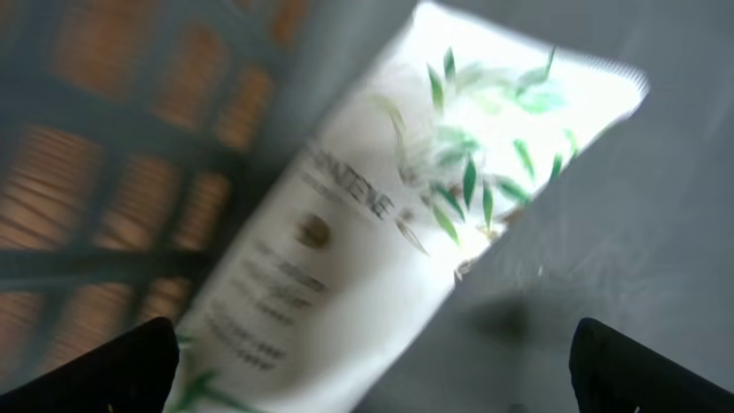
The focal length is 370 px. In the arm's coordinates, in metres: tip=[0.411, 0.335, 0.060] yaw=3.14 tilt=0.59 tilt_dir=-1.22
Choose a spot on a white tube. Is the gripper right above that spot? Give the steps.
White tube: at (343, 230)
Going straight down, the gripper lands at: (374, 328)
Offset right in the image ≈ -0.009 m
Offset up in the image ≈ 0.028 m
Image right, in the arm's axes = (cos(yaw), sin(yaw)) = (cos(3.14), sin(3.14)) = (-1.000, 0.002)
Image up, in the arm's axes = (-sin(yaw), cos(yaw)) = (-0.002, -1.000)
Move = offset right × image right + offset up × image up = -0.009 × (-1.000, 0.002) + 0.028 × (-0.002, -1.000) = (0.009, -0.028) m
Target = tip + move = (0.411, 0.335) + (0.009, -0.028) = (0.420, 0.307) m
Distance to move = √(0.009² + (-0.028)²) = 0.029 m
Lined up (within 0.02 m)? 0.029 ≥ 0.02, so no
